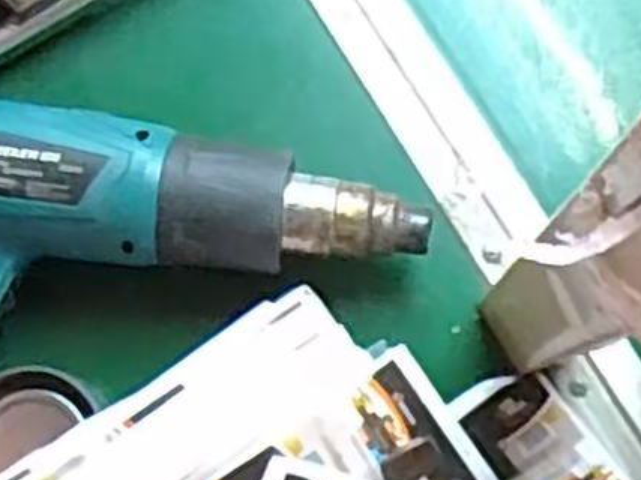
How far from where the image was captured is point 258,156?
491mm

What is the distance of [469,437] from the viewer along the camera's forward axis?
19.23 inches

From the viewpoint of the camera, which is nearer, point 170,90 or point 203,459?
point 203,459

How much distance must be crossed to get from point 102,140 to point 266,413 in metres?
0.142

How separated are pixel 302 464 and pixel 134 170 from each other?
5.83 inches

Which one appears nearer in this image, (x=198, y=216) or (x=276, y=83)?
(x=198, y=216)

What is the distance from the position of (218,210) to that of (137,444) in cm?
11.1

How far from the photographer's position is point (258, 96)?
1.847 feet

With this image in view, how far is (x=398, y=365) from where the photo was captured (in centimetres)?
48.4

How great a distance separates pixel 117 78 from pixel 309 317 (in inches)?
6.84

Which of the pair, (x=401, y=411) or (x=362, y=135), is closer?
(x=401, y=411)

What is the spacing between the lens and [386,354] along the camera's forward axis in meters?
0.482

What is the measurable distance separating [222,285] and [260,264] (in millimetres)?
149

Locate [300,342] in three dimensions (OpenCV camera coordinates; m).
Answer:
(-0.009, 0.046, 0.487)

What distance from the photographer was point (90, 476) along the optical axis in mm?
478

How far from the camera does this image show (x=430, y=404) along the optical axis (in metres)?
0.488

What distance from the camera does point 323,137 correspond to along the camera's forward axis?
1.821ft

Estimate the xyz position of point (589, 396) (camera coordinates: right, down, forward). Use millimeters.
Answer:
(126, 73, 515)

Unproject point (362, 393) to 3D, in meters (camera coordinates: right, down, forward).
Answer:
(0.018, 0.067, 0.472)

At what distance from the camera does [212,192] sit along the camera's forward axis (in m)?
0.479

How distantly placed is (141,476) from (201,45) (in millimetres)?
228
